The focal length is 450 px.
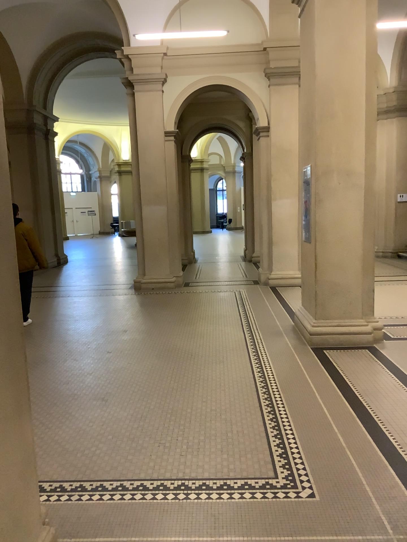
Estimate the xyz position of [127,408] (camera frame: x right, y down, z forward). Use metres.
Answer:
(-0.62, 1.18, 3.69)

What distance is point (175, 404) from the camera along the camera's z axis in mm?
3746

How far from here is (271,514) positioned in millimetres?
2381

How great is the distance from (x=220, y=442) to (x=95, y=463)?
84cm

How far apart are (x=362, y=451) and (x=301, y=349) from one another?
2.03 metres

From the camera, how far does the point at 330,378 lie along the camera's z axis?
4133 mm

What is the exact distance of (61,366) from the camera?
468 centimetres

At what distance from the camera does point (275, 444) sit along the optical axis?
10.0 feet

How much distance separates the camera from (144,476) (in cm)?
274

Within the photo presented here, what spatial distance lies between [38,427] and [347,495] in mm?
2237

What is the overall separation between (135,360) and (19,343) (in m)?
3.11

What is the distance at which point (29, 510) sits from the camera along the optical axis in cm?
186

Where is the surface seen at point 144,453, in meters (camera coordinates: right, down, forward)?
(-0.39, 1.26, 3.01)

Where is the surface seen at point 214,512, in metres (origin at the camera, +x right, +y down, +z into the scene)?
(0.06, 1.33, 2.41)

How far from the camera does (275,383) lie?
409 centimetres

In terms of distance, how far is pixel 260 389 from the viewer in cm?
397
